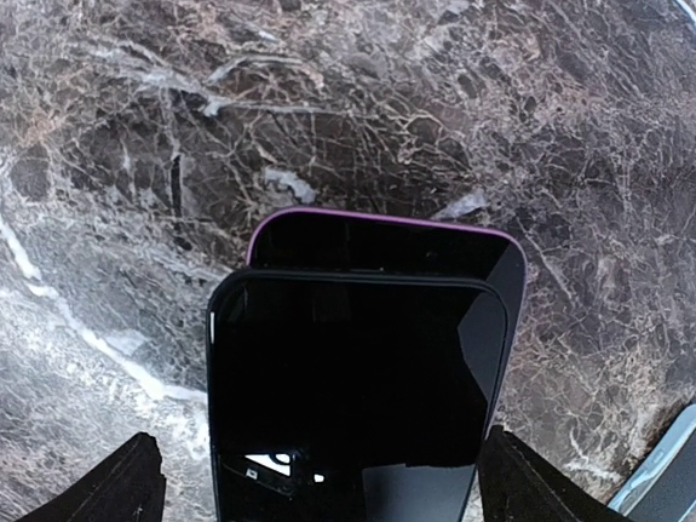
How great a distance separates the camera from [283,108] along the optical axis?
0.353 feet

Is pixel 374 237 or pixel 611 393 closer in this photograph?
pixel 374 237

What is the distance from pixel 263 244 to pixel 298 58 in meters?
0.055

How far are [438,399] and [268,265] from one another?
0.171ft

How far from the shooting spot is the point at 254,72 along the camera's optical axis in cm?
10.5

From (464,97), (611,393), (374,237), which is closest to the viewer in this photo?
(374,237)

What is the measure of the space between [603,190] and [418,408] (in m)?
0.101

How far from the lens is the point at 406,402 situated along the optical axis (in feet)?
0.314

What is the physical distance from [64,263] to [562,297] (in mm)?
162

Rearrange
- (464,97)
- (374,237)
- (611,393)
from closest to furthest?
(374,237), (464,97), (611,393)

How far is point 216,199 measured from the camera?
0.357ft

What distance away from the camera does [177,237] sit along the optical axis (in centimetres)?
10.9

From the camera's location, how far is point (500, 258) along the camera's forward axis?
3.90 inches

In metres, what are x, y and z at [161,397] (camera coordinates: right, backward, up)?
(-0.057, -0.115, -0.043)

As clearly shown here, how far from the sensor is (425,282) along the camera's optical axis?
9.2cm

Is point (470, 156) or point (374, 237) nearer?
point (374, 237)

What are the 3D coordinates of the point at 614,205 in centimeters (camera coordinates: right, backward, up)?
(9.8, -13.0, 2.0)

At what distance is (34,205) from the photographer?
0.100 m

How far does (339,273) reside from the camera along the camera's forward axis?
0.297ft

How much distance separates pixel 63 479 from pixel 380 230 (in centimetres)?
14.4

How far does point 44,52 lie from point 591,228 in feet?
0.623

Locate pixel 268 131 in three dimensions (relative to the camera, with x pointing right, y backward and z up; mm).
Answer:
(-22, -108, 35)

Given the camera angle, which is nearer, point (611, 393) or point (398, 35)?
point (398, 35)
